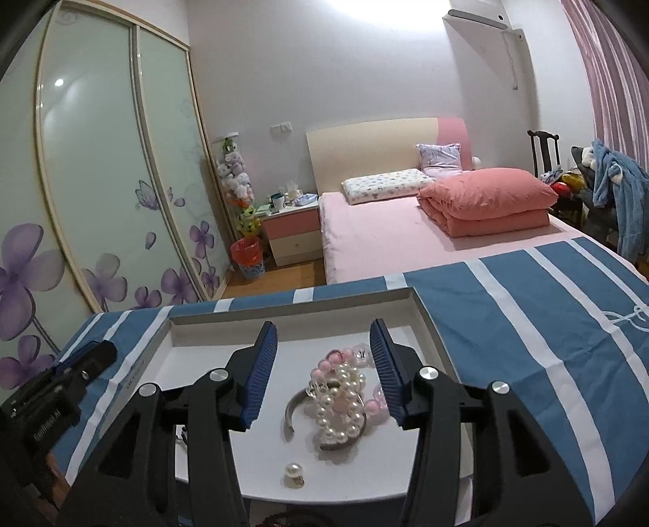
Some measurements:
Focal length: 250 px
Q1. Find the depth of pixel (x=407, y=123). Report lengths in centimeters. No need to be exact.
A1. It's about 183 cm away.

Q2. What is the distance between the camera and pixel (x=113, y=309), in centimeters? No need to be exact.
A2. Estimated at 80 cm.

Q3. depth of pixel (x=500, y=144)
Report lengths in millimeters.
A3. The camera is 1898 mm from pixel (x=500, y=144).

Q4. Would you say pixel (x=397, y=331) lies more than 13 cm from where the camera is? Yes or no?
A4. yes

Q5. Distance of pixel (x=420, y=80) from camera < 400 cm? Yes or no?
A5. yes

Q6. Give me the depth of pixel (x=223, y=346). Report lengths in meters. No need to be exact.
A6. Around 0.28 m.

